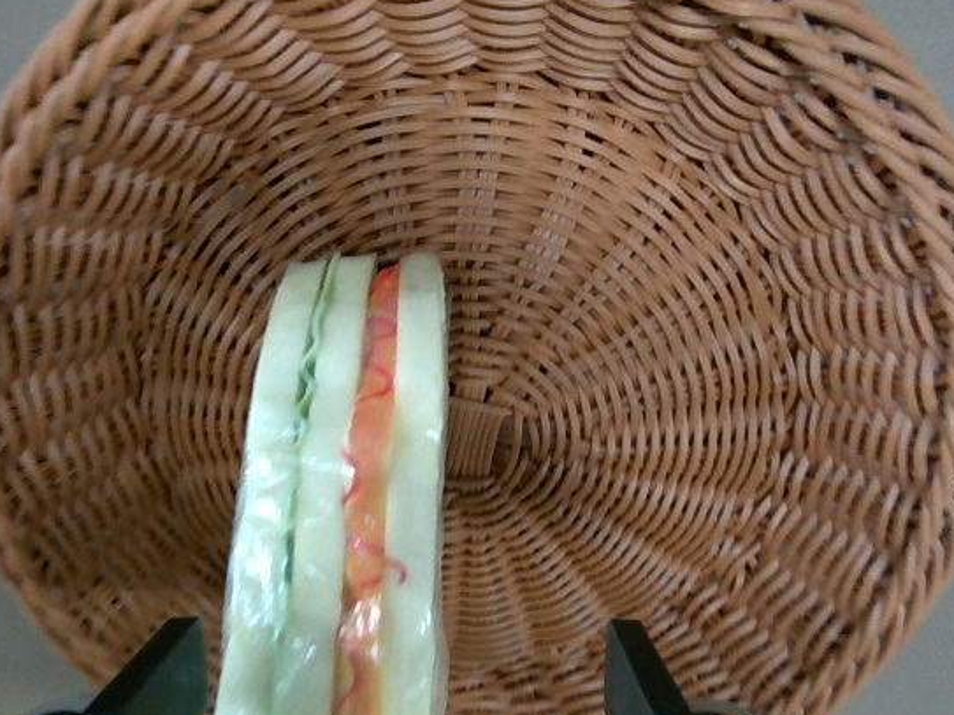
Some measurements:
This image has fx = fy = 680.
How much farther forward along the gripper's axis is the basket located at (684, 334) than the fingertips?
About 65 millimetres.
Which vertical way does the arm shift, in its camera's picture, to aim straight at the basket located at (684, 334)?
Up.
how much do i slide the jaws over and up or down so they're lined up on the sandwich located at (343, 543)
Left 15 millimetres, then up 22 millimetres.
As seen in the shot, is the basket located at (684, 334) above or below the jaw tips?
Above.
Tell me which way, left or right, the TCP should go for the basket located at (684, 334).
Right.
